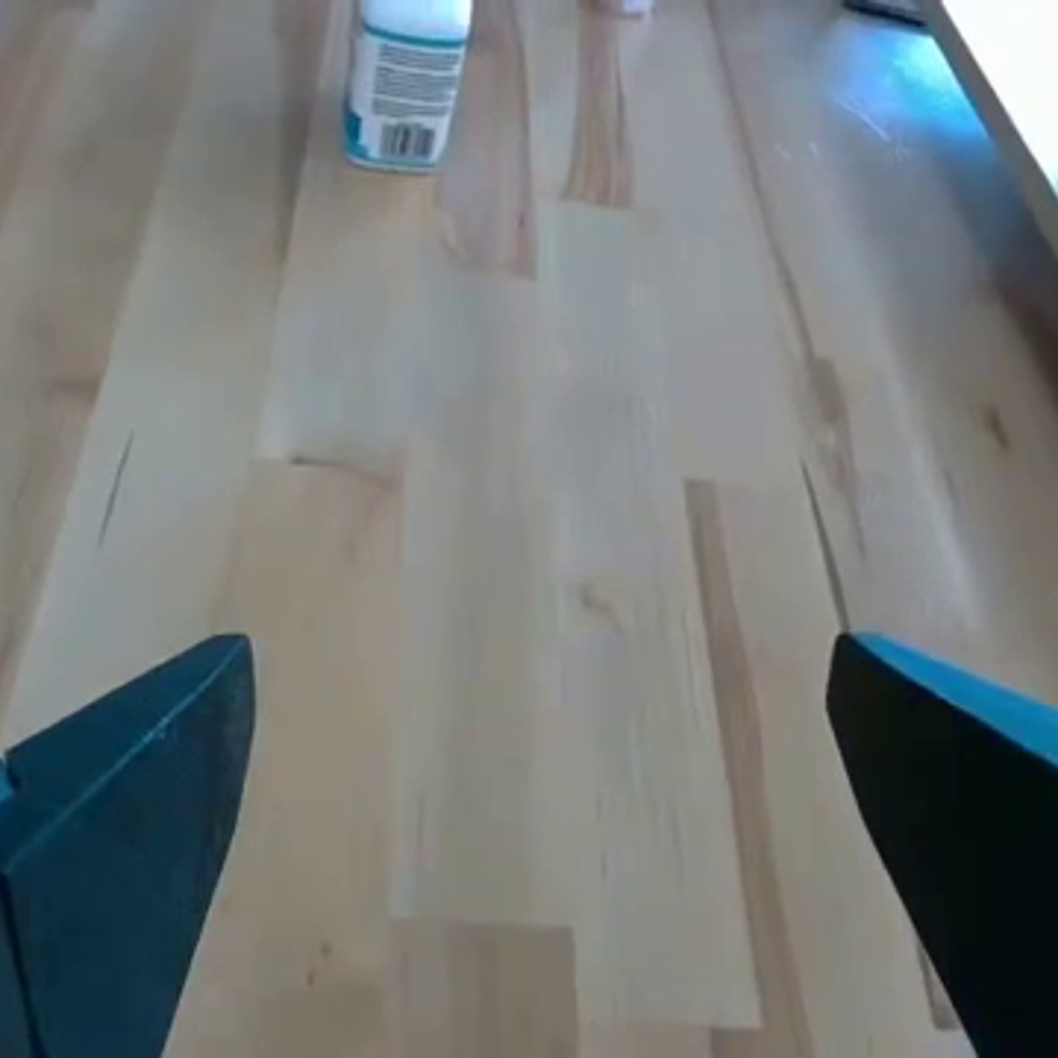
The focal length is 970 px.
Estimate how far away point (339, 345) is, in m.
0.303
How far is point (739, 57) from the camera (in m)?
0.458
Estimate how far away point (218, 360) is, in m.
0.289
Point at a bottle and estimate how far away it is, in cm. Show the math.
Position in the image: (401, 121)
Endpoints: (352, 77), (457, 88)
Apparent span = √((457 − 352)² + (88 − 77)²) = 106 px
True span ≈ 3.6 cm
Distance = focal length × true span / apparent span = 970 × 3.6 / 106 = 32.9 cm
